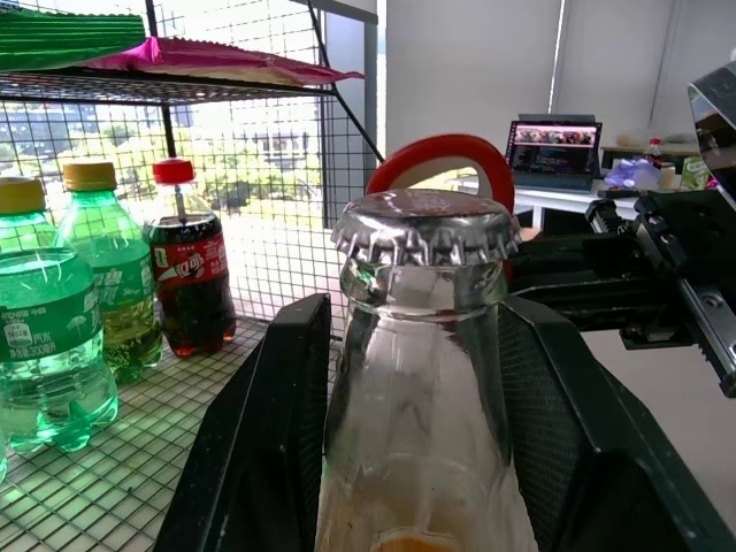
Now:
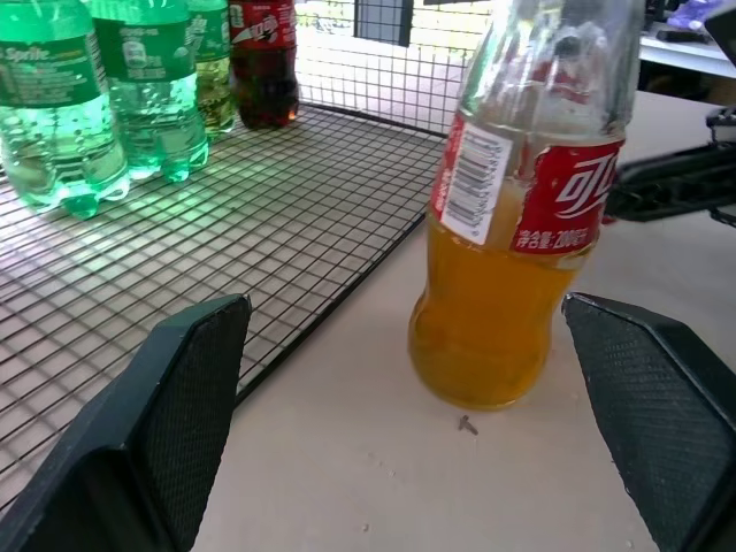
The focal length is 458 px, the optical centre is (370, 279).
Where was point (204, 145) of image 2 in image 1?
[111, 402]
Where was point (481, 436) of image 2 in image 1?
out of view
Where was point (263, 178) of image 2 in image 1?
[177, 435]
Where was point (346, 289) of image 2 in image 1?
out of view
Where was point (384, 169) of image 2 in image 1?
hidden
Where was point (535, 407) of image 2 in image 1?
out of view
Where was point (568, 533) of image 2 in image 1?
out of view
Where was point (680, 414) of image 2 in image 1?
on the gripper
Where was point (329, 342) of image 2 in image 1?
out of view
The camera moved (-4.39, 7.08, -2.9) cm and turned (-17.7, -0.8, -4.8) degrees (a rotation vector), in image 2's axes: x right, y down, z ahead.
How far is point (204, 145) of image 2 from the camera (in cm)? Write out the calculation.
In image 1: (111, 402)
Lens distortion: small
With the camera's turn undone = (111, 402) rotated by (17.7, 0.8, 4.8) degrees = (123, 237)
Shift in y = 237 − 145 = 92 px
Pixels from centre = 237 − 279 = -42 px
Depth = (focal length × move down − pixels from centre × move ahead) / shift = (458 × 7.08 − (-42) × (-2.9)) / 92 = (3242.64 − 121.8) / 92 = 3120.84 / 92 = 33.9 cm
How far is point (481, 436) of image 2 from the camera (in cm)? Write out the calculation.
In image 1: out of view, so can't triangulate
Depth ≈ 17.5 cm
